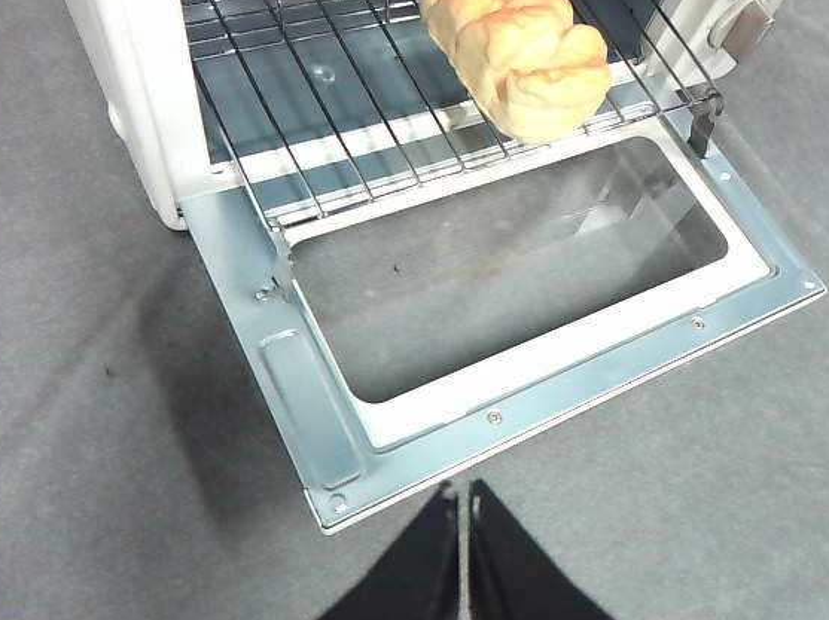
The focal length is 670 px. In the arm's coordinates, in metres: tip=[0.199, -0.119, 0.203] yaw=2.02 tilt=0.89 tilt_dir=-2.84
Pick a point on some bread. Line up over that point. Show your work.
Bread: at (523, 49)
Spot straight below the gripper: (388, 614)
Error right in the picture ~ 0.036 m
Error up in the picture ~ 0.210 m
Picture right, in the arm's axes = (cos(yaw), sin(yaw)) = (cos(2.02), sin(2.02)) = (-0.434, 0.901)
Picture up, in the arm's axes = (-sin(yaw), cos(yaw)) = (-0.901, -0.434)
Move = error right * picture right + error up * picture up = 0.036 * (-0.434, 0.901) + 0.210 * (-0.901, -0.434) = (-0.205, -0.059) m
New position = tip + move = (0.199, -0.119) + (-0.205, -0.059) = (-0.006, -0.178) m
Length of the move = sqrt((-0.205)**2 + (-0.059)**2) = 0.213 m
Lined up before moving (within 0.02 m)? 0.213 >= 0.02, so no
